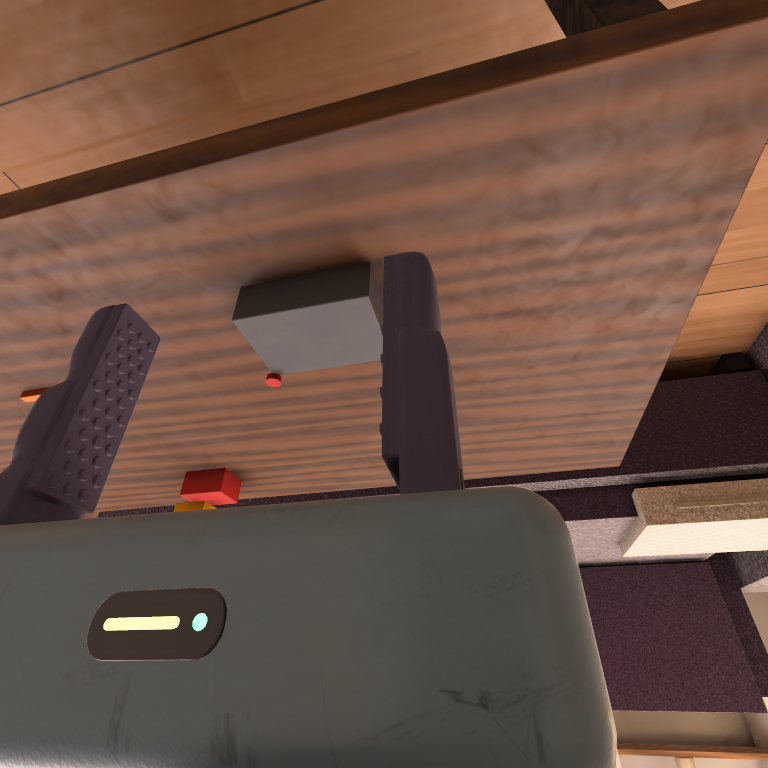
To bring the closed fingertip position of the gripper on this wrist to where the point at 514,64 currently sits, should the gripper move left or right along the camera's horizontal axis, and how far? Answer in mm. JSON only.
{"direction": "right", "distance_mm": 86}

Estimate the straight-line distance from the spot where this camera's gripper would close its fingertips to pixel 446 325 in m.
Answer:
0.362

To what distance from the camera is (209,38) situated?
2.981 ft

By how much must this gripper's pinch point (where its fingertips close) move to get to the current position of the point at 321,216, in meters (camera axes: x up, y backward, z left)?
(0.110, -0.246, 0.052)

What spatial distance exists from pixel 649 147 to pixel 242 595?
0.384 m

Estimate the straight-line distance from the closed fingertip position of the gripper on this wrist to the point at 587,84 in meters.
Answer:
0.266

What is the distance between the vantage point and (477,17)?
87.7 cm

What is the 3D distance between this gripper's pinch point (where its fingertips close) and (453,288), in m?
0.324

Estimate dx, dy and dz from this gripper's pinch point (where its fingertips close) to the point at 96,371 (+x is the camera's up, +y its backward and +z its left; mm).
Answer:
(-24, 6, 73)

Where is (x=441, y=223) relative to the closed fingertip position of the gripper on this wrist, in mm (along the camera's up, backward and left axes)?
(106, -251, -47)

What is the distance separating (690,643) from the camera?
73.01 inches

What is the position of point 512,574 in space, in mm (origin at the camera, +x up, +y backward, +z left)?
(-22, -50, -15)

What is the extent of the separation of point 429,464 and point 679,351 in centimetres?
203.2

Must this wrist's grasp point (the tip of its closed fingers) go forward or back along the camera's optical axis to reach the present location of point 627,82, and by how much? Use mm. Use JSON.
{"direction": "forward", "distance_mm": 165}

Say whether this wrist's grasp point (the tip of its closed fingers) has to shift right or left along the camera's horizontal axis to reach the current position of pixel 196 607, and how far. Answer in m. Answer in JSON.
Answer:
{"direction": "left", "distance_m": 0.024}

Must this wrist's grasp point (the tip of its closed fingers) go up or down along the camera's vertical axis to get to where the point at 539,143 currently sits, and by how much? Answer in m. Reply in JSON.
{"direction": "up", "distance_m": 0.143}

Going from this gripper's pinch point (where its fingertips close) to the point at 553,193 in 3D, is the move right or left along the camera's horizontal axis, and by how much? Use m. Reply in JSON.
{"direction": "right", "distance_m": 0.131}

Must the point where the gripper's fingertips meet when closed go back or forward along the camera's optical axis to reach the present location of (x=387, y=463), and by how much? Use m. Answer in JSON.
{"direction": "back", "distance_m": 0.036}

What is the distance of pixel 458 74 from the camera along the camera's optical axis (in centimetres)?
30.6

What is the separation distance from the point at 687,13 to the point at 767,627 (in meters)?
4.616
